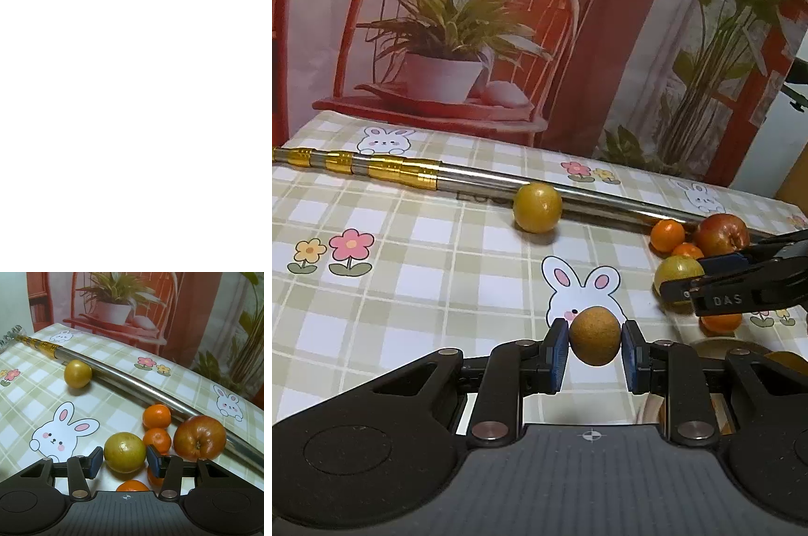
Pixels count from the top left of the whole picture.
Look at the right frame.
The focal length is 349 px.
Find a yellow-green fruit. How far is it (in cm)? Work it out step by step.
Pixel: (537, 207)
Endpoints: (537, 182), (537, 235)
Size in the image = 235 - 182 = 53 px
Physical size ~ 4.8 cm
Depth = focal length * physical size / size in the image = 349 * 4.8 / 53 = 31.6 cm
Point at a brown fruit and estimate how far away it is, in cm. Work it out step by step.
Pixel: (595, 336)
Endpoints: (595, 306), (595, 366)
Size in the image = 366 - 306 = 60 px
Physical size ~ 2.6 cm
Depth = focal length * physical size / size in the image = 349 * 2.6 / 60 = 15.1 cm
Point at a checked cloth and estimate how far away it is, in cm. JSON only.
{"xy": [422, 256], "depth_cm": 26.2}
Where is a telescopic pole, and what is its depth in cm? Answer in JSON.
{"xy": [487, 181], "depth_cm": 33.1}
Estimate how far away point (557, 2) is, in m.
0.486
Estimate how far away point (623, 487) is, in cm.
4.4
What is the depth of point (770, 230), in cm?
52.4
